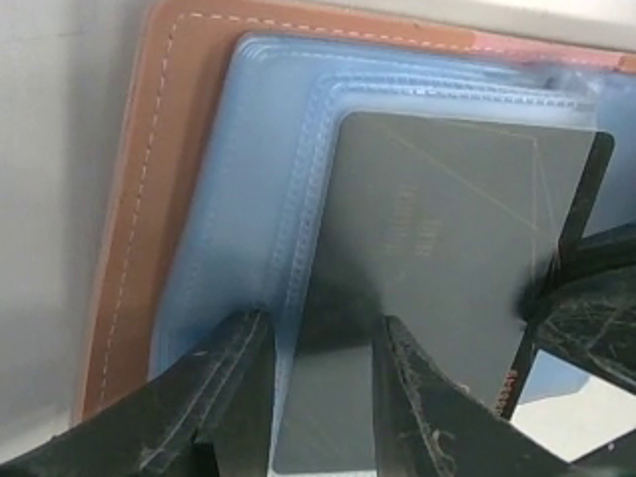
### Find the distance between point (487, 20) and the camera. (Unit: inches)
6 inches or so.

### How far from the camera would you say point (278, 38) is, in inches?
5 inches.

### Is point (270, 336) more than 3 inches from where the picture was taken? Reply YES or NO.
YES

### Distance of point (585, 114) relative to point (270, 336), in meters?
Around 0.07 meters, point to point.

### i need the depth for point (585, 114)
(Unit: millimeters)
The depth is 154 millimeters.

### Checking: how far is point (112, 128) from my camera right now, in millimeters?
It's about 124 millimeters away.

